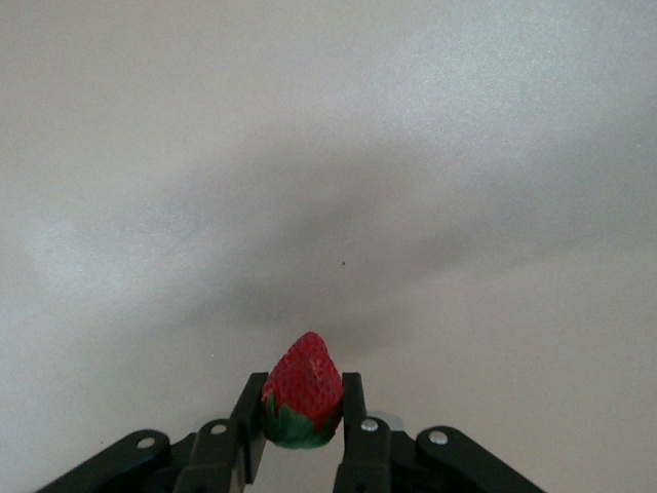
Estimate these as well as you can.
<question>How much does the strawberry seen at (302, 389) measure along its longest side? Roughly is fine. Say it as you would aloud.</question>
<answer>Four centimetres</answer>
<question>How wide is the strawberry seen at (302, 389), for grasping purposes? Roughly is fine. Say it as you would aloud.</question>
<answer>Three centimetres</answer>
<question>what depth is the strawberry seen at (302, 389) at
Roughly is fine. Say it as you would aloud.</question>
<answer>Thirteen centimetres</answer>
